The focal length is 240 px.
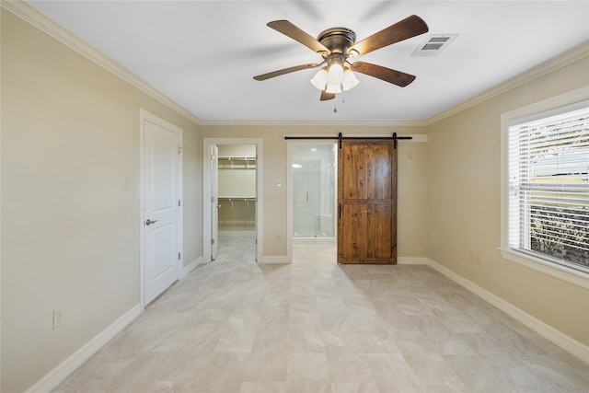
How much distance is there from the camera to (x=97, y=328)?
2.01 metres

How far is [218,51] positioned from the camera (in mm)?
1944

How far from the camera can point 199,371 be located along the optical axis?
175cm

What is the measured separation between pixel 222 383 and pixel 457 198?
137 inches

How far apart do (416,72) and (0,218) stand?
3217 mm

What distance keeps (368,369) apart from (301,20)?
248 centimetres

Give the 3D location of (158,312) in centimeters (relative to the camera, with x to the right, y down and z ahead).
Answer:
(-144, 123, 258)

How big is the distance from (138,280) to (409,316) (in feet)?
9.34

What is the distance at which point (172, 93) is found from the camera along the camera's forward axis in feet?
9.43

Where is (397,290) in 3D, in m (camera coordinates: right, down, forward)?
(1.31, 1.20, 3.10)

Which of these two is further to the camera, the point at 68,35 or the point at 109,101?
the point at 109,101

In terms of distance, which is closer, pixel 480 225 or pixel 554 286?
pixel 554 286

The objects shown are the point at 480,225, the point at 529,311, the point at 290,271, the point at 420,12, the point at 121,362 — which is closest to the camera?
the point at 420,12

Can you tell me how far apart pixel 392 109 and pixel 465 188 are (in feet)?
4.75

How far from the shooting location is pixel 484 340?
2.09 metres

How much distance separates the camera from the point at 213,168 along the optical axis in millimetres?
4281

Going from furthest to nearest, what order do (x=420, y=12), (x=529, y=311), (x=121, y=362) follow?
(x=529, y=311), (x=121, y=362), (x=420, y=12)

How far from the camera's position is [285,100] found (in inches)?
122

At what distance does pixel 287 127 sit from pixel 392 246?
2706 mm

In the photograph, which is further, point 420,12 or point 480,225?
point 480,225

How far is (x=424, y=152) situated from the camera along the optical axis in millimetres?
4137

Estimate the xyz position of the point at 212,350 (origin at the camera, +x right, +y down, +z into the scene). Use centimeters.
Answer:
(-67, 125, 198)

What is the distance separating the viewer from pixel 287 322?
2.38 m
